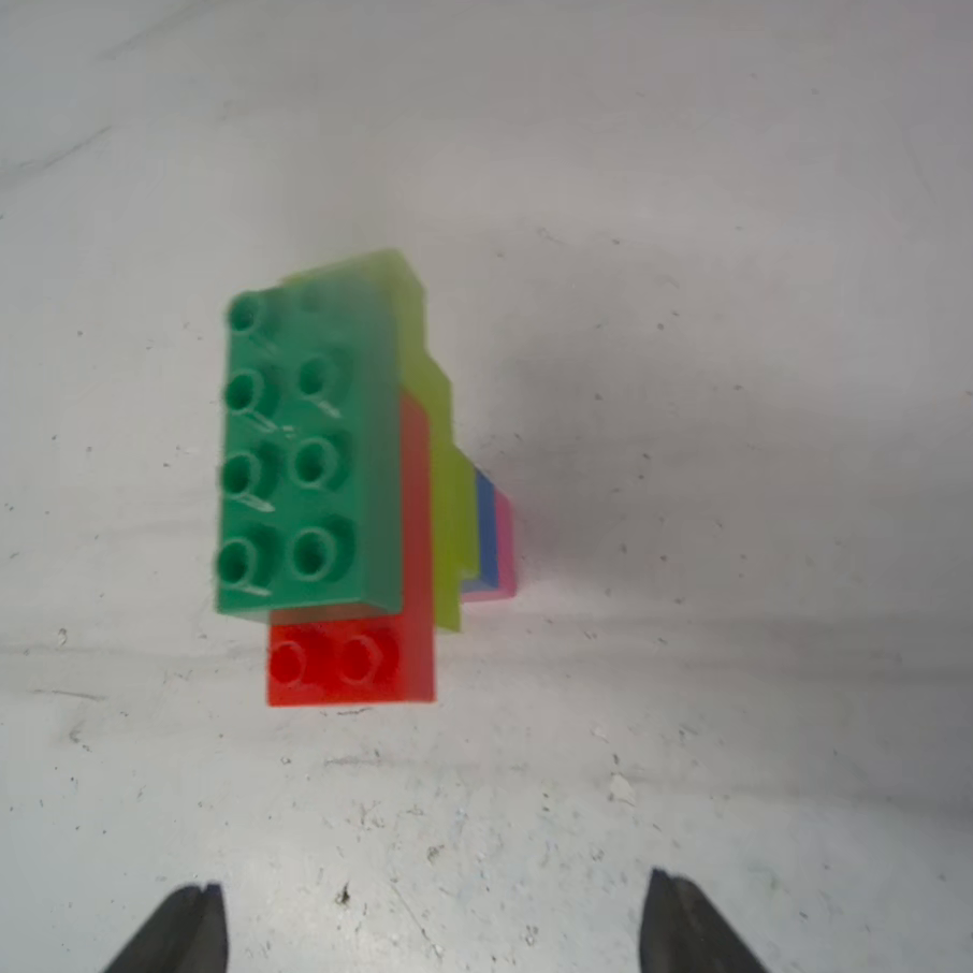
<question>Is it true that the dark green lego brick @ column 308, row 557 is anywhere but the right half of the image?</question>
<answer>yes</answer>
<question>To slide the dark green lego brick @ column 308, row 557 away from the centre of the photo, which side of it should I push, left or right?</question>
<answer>right</answer>
